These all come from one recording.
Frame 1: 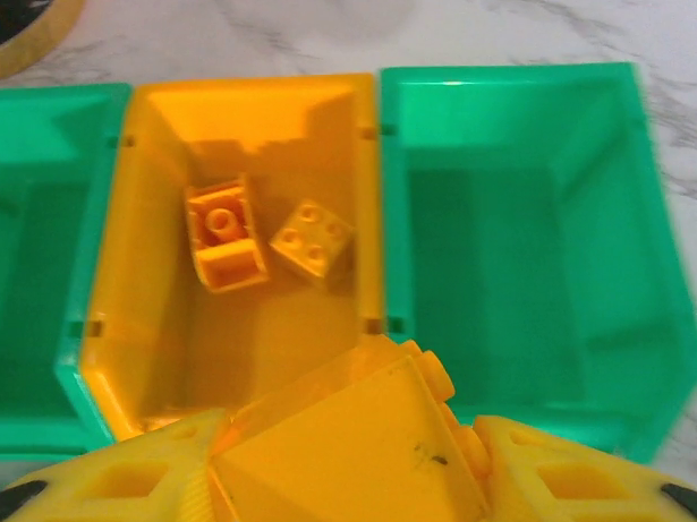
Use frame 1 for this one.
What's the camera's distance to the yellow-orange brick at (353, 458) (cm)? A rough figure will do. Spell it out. Eight centimetres
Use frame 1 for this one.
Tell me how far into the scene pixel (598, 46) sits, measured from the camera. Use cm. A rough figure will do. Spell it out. Thirty centimetres
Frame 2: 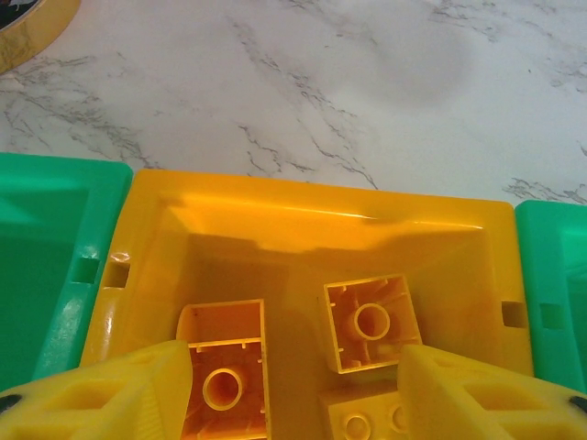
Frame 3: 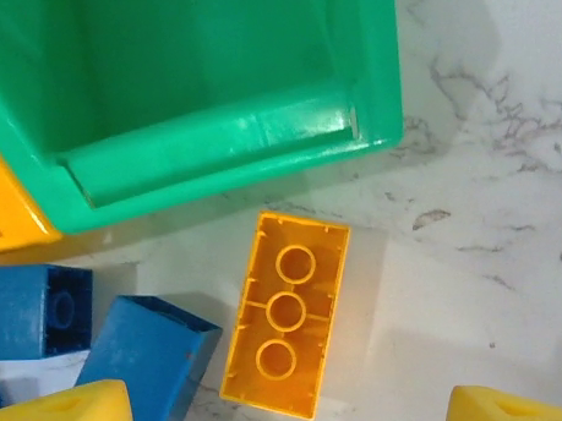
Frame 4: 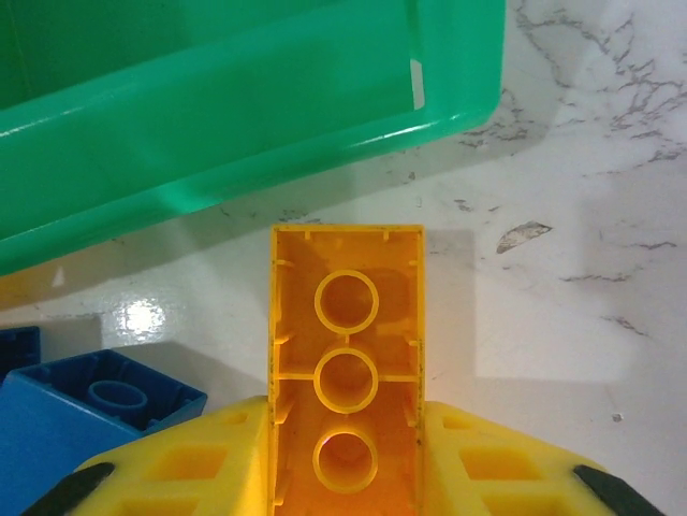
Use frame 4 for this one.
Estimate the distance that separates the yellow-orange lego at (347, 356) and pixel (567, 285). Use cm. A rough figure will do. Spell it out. Six centimetres
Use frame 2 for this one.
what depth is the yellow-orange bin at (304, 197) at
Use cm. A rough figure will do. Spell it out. Eleven centimetres
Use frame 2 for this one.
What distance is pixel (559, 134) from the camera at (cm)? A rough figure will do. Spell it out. Twenty-one centimetres
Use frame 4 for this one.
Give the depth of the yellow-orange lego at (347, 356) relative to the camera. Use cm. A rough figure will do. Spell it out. Nine centimetres
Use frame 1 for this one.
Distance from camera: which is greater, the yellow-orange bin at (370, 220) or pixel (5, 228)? Pixel (5, 228)
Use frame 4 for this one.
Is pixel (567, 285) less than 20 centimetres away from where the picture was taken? Yes
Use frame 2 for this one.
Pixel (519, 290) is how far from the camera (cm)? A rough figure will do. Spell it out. Ten centimetres
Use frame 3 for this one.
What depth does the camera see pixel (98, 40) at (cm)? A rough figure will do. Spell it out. Twenty-one centimetres
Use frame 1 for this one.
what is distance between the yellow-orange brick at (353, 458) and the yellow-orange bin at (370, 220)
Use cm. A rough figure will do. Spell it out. Thirteen centimetres
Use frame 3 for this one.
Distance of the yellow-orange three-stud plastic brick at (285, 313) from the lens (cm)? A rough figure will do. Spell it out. Sixteen centimetres
